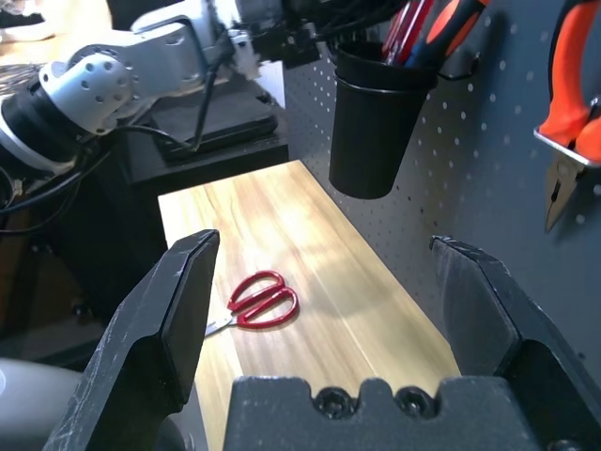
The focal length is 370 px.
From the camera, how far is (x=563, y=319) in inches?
11.04

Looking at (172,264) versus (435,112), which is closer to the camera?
(172,264)

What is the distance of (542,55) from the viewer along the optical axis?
23.7cm

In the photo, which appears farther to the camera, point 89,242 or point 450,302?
point 89,242

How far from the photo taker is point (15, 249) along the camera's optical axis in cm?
148.3

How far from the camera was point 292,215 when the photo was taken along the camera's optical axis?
0.645 metres

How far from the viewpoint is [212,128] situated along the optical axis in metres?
1.044

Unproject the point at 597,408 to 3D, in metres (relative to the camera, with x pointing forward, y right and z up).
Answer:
(0.064, 0.053, -0.032)

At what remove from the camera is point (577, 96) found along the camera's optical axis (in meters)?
0.198

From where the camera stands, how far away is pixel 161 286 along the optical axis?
0.089 meters

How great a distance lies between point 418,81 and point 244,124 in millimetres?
854

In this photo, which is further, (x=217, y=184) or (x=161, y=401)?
(x=217, y=184)

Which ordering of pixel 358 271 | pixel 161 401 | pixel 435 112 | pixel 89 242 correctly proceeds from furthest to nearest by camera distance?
pixel 89 242
pixel 358 271
pixel 435 112
pixel 161 401

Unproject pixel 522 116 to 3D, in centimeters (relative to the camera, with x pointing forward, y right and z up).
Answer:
(26.3, 16.5, 7.9)

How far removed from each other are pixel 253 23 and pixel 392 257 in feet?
1.196

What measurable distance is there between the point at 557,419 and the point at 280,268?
0.486m

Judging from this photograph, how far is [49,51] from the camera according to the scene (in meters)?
1.020

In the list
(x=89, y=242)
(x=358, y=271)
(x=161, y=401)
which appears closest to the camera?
(x=161, y=401)

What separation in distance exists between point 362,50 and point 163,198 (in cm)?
50.0

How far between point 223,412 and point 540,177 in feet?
1.217

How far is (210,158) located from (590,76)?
35.82 inches

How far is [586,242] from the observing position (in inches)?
9.66

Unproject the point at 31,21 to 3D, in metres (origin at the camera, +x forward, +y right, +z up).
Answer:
(1.143, -0.818, 0.637)
